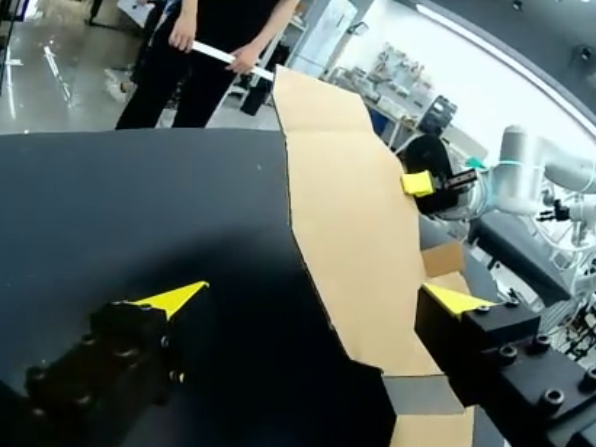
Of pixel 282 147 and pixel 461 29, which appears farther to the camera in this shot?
pixel 461 29

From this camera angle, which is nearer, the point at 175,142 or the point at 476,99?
the point at 175,142

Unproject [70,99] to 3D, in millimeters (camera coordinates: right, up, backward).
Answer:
(-1689, 818, -1649)

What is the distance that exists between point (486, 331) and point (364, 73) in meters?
4.983

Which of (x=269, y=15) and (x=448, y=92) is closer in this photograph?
(x=269, y=15)

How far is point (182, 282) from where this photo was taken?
0.261m

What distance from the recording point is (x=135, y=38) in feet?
10.993

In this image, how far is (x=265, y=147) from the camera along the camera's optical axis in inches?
24.34

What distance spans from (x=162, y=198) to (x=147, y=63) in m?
0.919

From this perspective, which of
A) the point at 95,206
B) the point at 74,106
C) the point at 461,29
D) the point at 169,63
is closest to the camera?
the point at 95,206

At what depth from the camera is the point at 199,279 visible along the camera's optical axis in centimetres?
27.6

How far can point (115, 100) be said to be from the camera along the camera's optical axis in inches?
78.25

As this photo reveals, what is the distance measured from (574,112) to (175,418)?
5.314 metres

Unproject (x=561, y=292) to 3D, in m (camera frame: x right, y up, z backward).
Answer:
(1.267, -0.404, -1.065)

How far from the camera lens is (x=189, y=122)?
1193 millimetres

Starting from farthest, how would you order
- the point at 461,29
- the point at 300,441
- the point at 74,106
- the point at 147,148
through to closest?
the point at 461,29
the point at 74,106
the point at 147,148
the point at 300,441

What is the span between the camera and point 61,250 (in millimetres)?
207

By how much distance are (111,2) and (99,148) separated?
11.689ft

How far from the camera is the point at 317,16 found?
3.317m

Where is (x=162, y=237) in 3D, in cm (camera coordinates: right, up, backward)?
(-13.7, -1.7, -29.0)

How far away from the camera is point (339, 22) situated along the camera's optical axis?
3663mm

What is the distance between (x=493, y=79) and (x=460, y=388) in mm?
4961

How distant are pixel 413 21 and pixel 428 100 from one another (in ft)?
4.586
